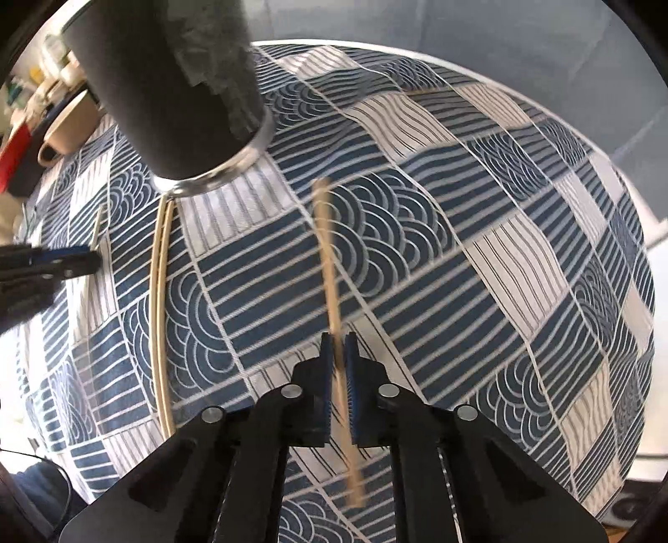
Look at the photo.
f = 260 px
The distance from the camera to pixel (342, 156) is 164 mm.
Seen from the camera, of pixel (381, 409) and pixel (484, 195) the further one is pixel (484, 195).
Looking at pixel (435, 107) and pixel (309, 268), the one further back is pixel (435, 107).
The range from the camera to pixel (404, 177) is 159 mm.
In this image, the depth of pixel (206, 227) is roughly 149 mm.
